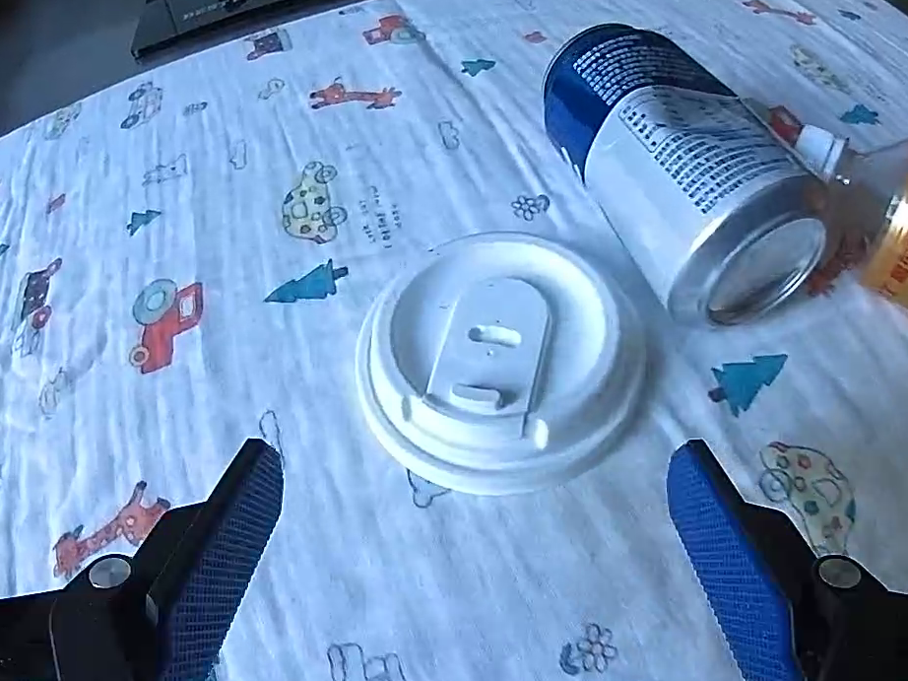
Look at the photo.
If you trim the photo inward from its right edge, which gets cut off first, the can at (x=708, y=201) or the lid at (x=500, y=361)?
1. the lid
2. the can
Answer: 2
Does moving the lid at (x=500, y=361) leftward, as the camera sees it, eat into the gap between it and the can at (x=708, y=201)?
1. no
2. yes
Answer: 1
